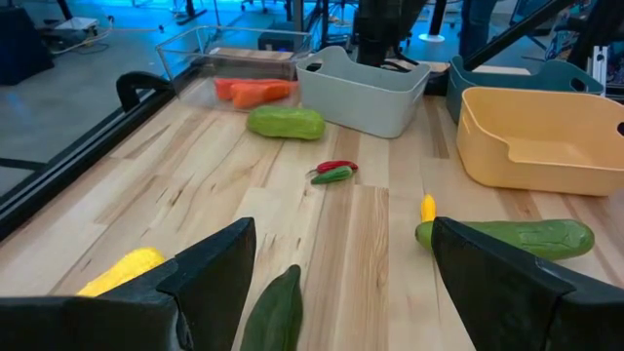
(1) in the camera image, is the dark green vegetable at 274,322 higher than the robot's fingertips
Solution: No.
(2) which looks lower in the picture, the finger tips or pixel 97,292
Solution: Pixel 97,292.
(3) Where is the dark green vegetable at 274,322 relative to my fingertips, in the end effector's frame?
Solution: Left by 4.2 cm; down by 13.0 cm; forward by 9.2 cm.
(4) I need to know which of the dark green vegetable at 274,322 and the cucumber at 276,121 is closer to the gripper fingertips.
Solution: The dark green vegetable.
